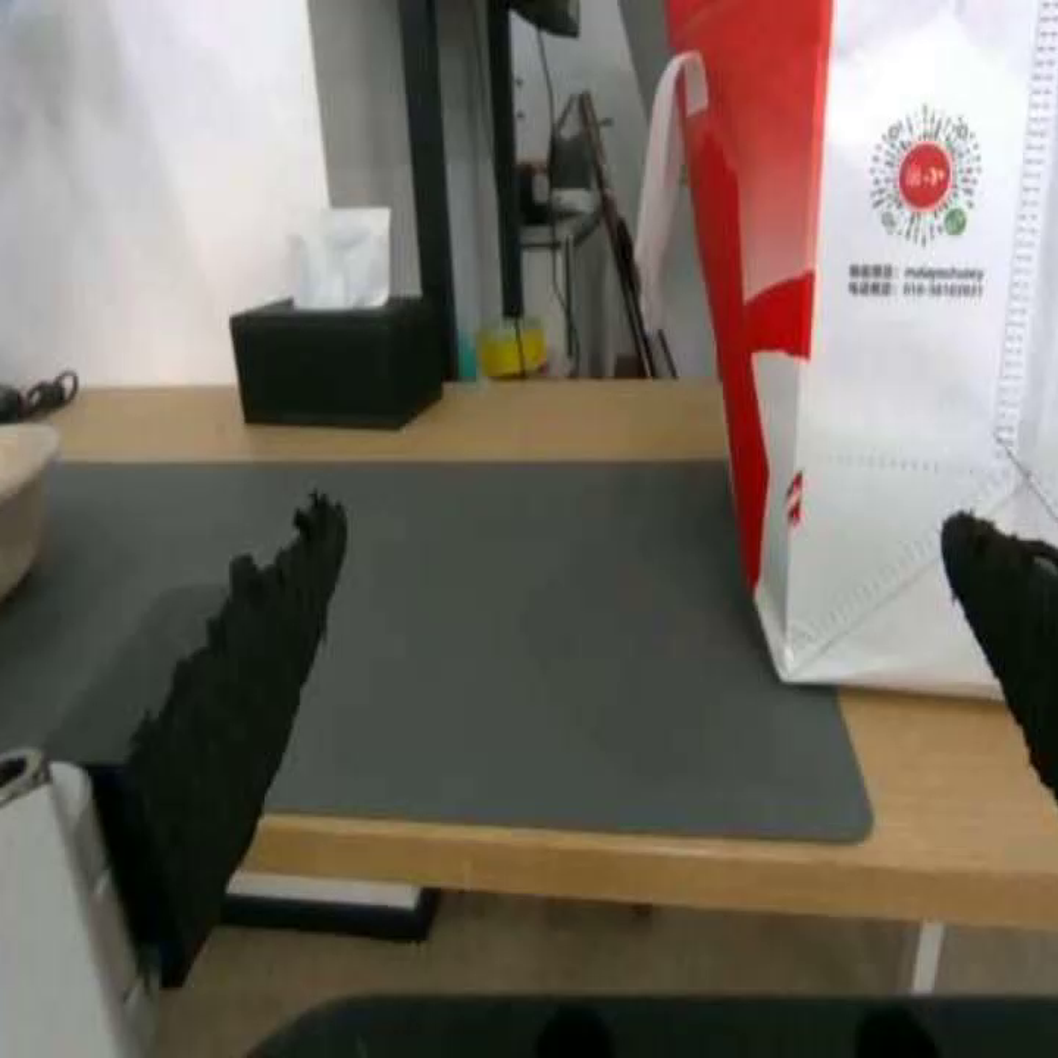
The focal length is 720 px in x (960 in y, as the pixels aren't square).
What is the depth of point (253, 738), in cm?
9.3
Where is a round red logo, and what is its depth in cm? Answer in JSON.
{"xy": [923, 178], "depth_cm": 32.2}
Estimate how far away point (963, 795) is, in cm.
33.7
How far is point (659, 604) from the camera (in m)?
0.475
